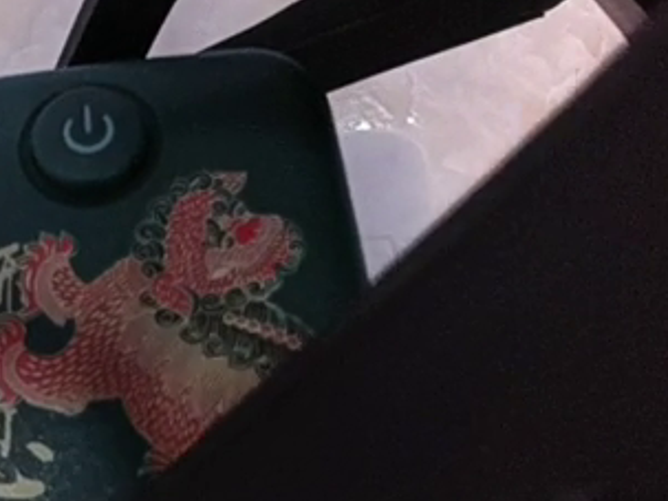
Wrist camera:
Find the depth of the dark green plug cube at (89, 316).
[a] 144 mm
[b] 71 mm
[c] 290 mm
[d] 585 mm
[b] 71 mm
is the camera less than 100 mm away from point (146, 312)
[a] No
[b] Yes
[b] Yes
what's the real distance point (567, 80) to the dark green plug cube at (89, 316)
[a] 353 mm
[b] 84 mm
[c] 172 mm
[c] 172 mm
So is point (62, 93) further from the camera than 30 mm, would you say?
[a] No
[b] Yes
[b] Yes
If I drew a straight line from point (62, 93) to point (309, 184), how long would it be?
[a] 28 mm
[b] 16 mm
[a] 28 mm
